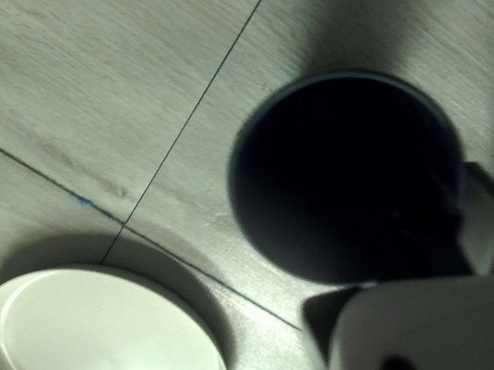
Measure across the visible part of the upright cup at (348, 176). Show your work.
Physical span ≈ 8.3 cm
Edges: (228, 183), (463, 171)
Span in the image = √((463 - 228)² + (183 - 171)²) = 235 px
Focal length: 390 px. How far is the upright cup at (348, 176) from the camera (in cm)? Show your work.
Distance from the camera = focal length × physical span / span in the image = 390 × 8.3 / 235 = 13.8 cm
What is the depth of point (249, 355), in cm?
37.3
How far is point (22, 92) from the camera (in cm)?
28.9
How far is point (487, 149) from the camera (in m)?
0.280
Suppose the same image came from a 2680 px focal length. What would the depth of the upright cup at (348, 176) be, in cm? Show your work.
Distance from the camera = focal length × physical span / span in the image = 2680 × 8.3 / 235 = 94.7 cm
